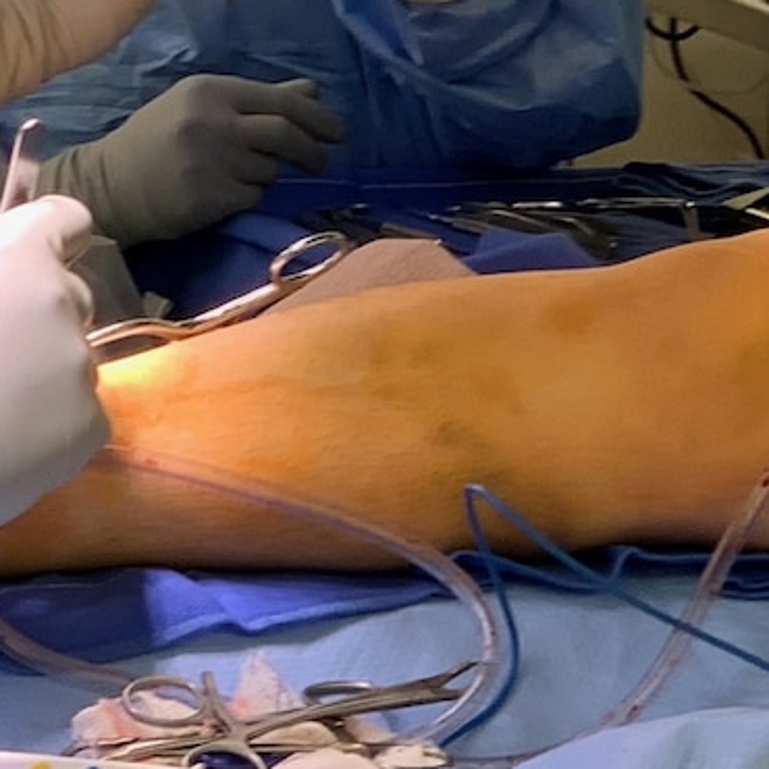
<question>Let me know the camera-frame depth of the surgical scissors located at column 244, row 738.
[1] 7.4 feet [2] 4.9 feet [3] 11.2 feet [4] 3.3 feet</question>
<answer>2</answer>
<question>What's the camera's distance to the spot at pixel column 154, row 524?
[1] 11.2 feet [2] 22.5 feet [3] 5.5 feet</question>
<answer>3</answer>
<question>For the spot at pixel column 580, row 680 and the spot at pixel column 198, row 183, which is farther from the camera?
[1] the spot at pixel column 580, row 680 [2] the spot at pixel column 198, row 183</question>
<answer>2</answer>
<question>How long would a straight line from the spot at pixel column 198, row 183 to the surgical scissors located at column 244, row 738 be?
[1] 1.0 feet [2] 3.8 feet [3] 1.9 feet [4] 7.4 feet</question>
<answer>3</answer>
